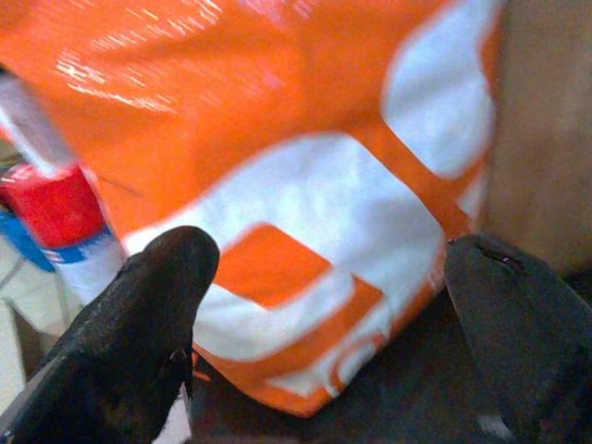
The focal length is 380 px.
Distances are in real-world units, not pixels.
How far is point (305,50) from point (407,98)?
7.1 centimetres.
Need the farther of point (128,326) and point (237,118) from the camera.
Point (237,118).
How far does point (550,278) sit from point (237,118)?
13.7 centimetres.
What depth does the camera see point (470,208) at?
32.4 centimetres.
